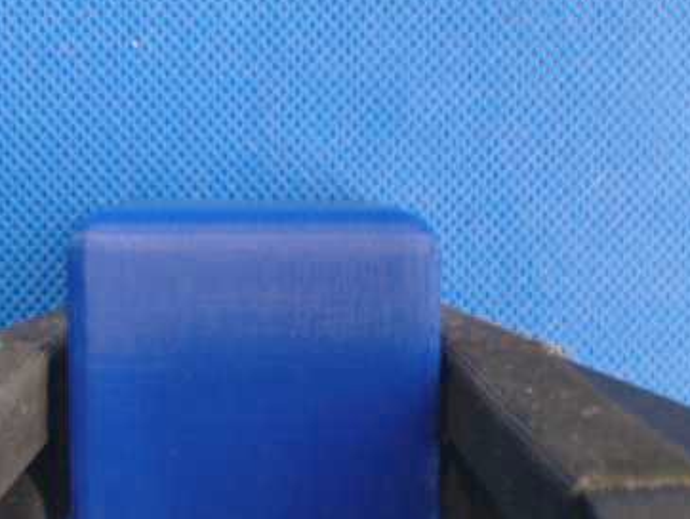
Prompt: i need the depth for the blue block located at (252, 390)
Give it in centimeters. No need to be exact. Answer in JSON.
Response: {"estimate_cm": 13}

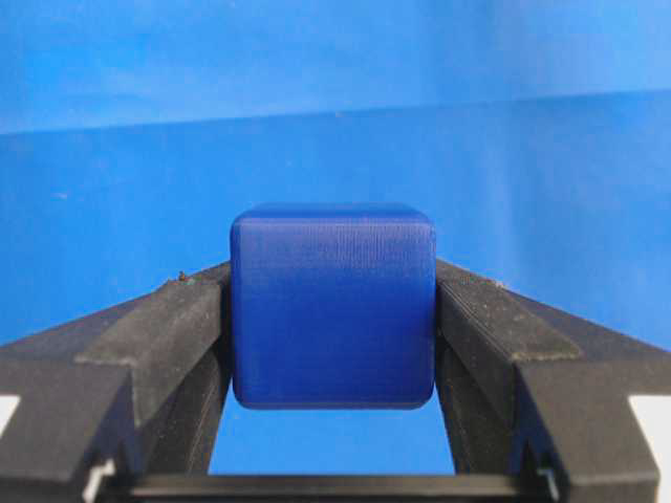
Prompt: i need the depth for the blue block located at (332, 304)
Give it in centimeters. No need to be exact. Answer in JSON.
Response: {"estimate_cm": 13}

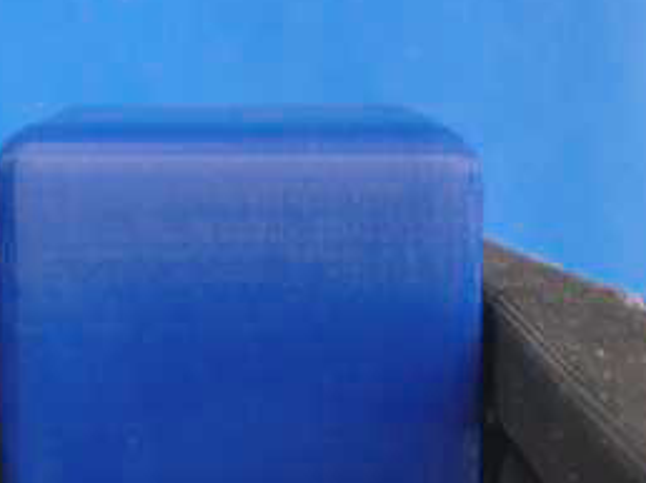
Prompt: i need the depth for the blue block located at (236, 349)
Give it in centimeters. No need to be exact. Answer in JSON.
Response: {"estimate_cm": 13}

